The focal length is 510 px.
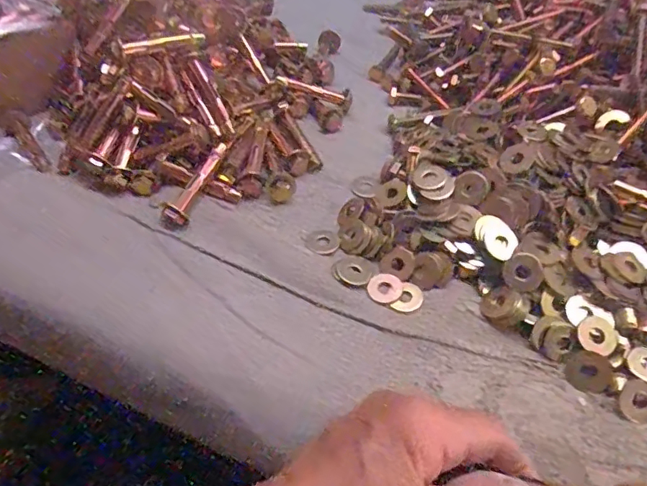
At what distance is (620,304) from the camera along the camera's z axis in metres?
0.276

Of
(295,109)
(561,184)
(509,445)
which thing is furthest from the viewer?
(295,109)

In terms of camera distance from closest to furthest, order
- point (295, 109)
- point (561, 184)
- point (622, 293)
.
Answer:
point (622, 293) → point (561, 184) → point (295, 109)

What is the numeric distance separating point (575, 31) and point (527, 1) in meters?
0.061

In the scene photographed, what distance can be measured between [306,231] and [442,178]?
92 mm

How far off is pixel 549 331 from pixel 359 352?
10.4cm

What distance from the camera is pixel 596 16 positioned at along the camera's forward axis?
377mm

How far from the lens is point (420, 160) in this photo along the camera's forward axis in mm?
334

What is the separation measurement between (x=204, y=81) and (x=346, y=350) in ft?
0.708

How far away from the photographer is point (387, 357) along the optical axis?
275mm

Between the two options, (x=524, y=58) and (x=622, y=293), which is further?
(x=524, y=58)

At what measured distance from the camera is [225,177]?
0.347 meters

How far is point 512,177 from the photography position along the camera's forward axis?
30.6 cm

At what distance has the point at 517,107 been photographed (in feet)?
1.168

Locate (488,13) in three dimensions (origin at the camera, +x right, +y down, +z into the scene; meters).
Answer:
(0.128, -0.178, 0.394)

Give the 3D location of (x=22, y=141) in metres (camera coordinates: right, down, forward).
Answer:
(-0.215, -0.072, 0.363)

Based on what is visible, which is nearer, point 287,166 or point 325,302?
point 325,302

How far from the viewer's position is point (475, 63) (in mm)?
384

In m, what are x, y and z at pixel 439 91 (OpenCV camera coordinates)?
(0.096, -0.125, 0.419)

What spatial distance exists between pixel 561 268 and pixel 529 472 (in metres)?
0.121

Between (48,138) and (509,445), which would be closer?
(509,445)

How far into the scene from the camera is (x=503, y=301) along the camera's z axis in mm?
284

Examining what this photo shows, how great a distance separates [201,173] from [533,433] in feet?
0.807
